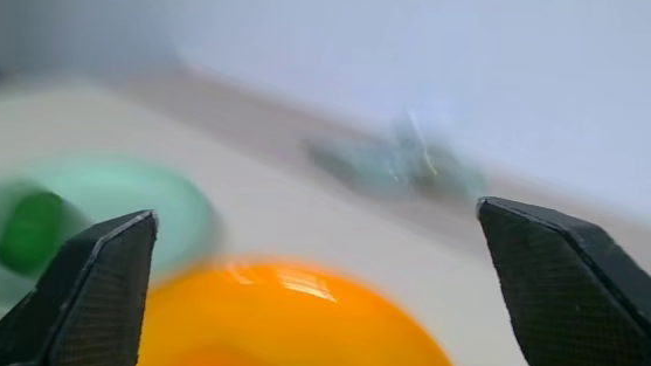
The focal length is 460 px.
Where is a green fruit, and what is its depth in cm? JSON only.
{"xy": [30, 228], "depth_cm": 31.4}
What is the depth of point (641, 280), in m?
0.065
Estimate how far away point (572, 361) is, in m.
0.070
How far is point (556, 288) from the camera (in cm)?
7.3
